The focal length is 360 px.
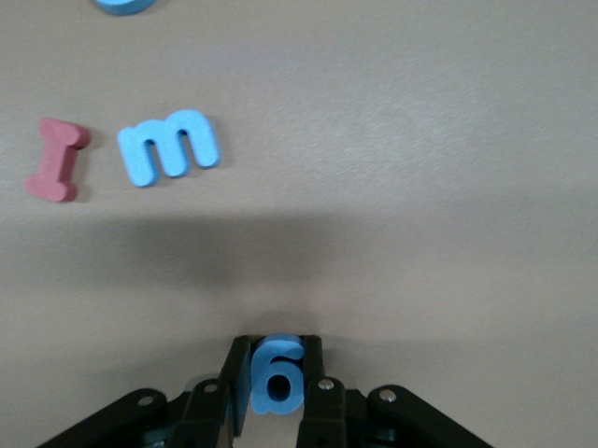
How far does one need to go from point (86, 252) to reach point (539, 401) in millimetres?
207

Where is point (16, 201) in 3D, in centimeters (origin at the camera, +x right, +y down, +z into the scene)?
(-12.0, -1.0, 15.0)

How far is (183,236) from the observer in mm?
152

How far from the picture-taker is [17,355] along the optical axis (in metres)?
0.15

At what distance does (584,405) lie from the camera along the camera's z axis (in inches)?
6.22

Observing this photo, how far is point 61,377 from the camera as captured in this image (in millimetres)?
156

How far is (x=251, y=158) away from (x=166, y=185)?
37mm

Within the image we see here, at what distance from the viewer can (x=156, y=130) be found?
14.2cm

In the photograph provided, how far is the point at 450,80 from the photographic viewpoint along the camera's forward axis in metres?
0.15

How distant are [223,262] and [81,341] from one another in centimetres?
7.1

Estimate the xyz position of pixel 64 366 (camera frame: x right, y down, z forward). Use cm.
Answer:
(-10.3, 6.1, 15.5)

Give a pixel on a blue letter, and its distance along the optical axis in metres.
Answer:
(277, 374), 0.146 metres

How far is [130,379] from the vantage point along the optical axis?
0.16 metres

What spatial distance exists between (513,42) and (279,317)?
0.490ft

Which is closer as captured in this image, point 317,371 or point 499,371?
point 317,371

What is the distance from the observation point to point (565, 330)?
15.5 cm

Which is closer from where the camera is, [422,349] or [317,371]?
[317,371]
